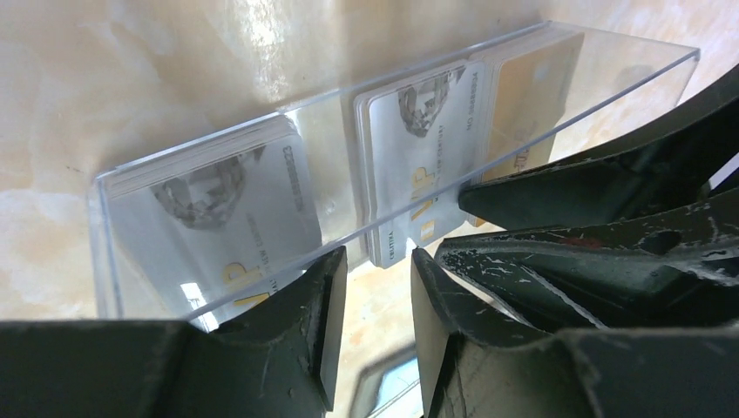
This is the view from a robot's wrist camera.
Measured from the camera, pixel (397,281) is 8.7 in away.
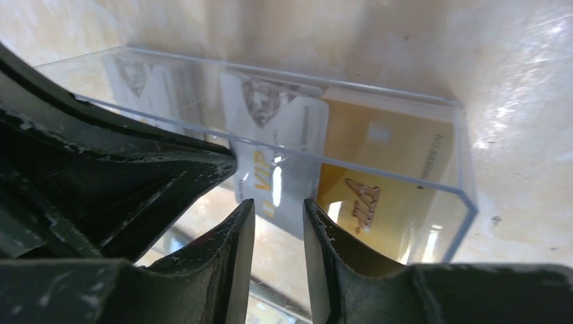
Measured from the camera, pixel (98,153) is 3.7 in away.
